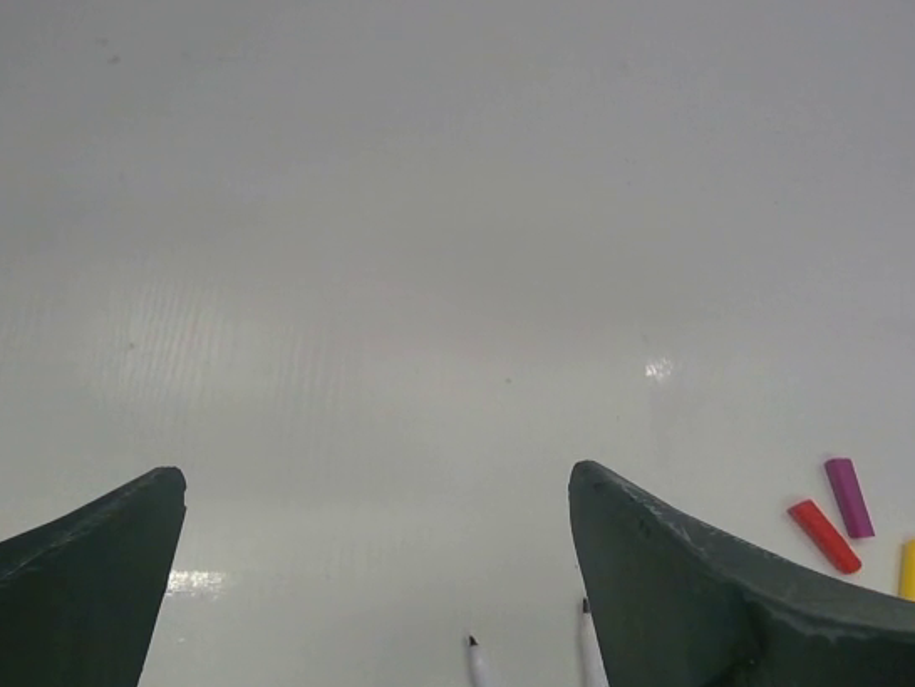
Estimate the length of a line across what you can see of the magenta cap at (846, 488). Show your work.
Actual size ≈ 4.2 cm
Opposite edges: (836, 457), (862, 537)
Apparent size = √((862 - 836)² + (537 - 457)²) = 84 px
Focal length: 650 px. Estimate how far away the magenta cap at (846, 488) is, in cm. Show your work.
Depth = focal length · actual size / apparent size = 650 · 4.2 / 84 = 32.5 cm
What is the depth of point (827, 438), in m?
0.353
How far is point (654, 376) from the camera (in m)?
0.350
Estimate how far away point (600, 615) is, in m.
0.125
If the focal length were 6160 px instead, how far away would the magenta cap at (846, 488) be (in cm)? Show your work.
Depth = focal length · actual size / apparent size = 6160 · 4.2 / 84 = 308.0 cm
